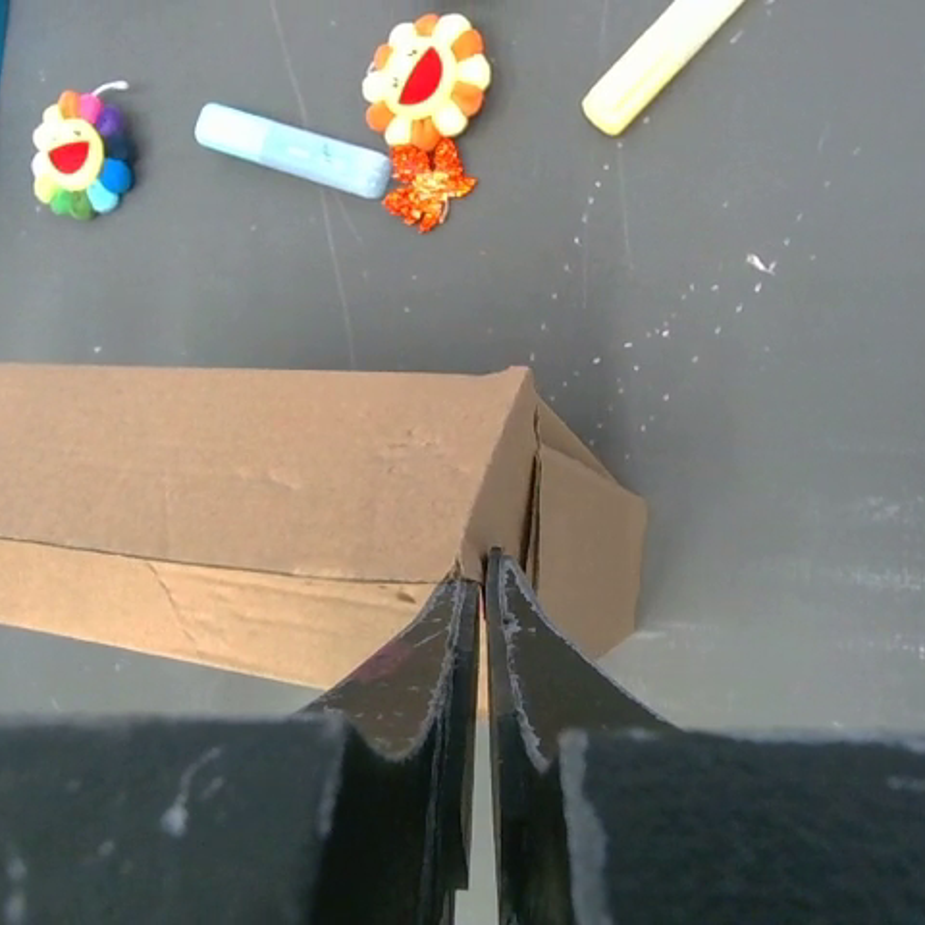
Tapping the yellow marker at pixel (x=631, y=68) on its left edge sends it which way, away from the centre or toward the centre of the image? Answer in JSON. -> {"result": "away from the centre"}
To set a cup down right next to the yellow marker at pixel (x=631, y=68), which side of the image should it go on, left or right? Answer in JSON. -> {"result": "right"}
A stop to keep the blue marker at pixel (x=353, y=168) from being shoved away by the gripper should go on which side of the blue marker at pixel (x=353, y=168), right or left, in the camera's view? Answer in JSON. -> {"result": "left"}
